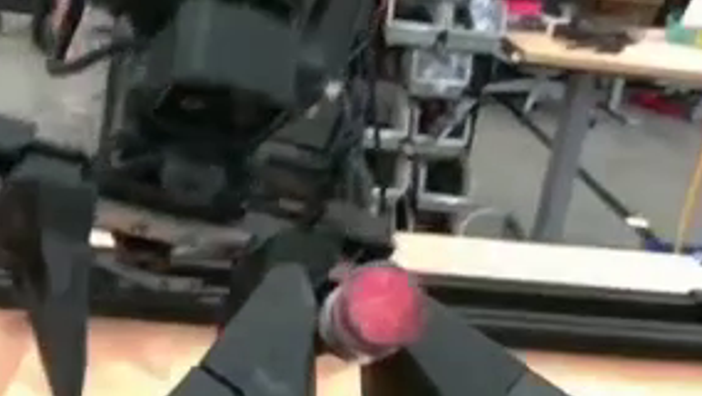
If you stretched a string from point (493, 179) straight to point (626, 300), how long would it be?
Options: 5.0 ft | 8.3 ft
8.3 ft
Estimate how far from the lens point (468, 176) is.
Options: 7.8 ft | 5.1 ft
7.8 ft
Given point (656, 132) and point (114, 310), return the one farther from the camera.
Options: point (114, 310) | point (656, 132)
point (656, 132)
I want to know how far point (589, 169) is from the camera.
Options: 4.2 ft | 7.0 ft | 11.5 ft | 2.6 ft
11.5 ft
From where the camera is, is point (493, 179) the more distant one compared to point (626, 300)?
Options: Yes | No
Yes
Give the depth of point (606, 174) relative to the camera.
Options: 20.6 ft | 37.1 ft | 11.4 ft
11.4 ft
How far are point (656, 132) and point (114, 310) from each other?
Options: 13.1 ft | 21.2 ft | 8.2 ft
13.1 ft
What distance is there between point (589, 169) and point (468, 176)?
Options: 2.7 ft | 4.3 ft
4.3 ft
